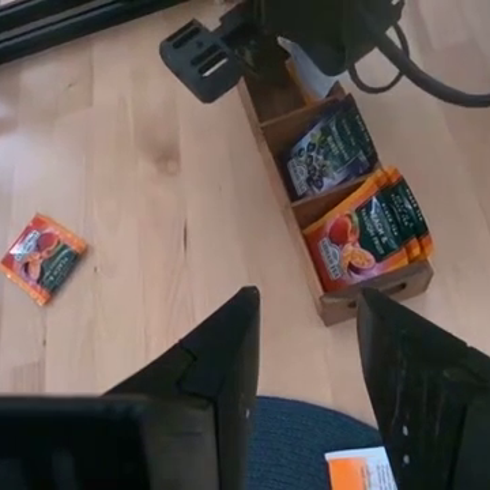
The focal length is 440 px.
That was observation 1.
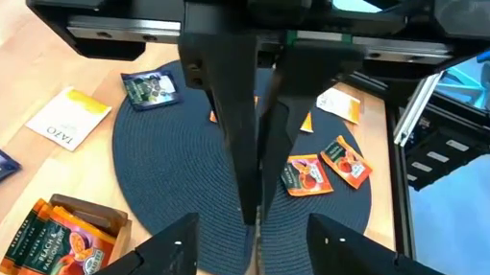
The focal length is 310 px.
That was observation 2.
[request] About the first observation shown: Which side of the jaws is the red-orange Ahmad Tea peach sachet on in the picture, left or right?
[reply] left
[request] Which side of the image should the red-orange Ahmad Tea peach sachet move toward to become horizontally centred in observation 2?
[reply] left
